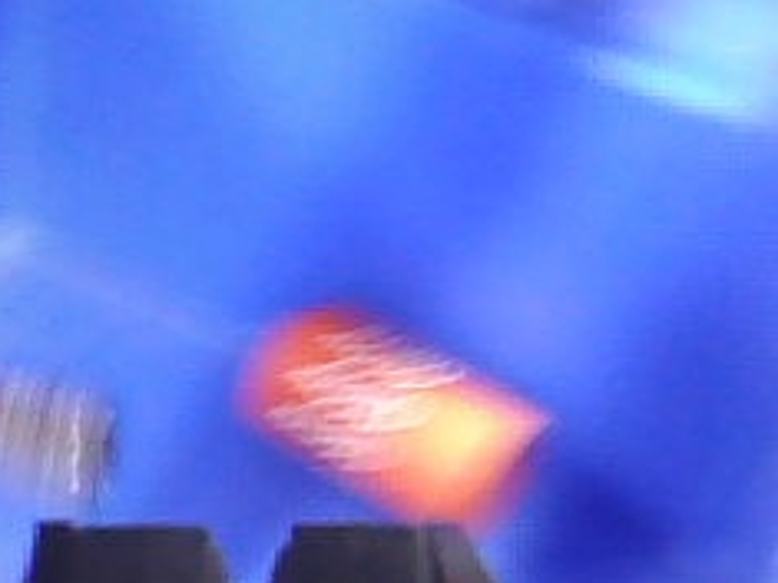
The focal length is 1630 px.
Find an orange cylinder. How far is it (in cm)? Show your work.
Pixel: (415, 428)
Opposite edges: (253, 351), (517, 483)
Apparent size = sqrt((517 - 253)**2 + (483 - 351)**2) = 295 px
Actual size ~ 10.2 cm
Depth = focal length * actual size / apparent size = 1630 * 10.2 / 295 = 56.4 cm
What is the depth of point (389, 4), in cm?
50.2
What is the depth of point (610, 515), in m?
0.54
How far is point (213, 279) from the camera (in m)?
0.58
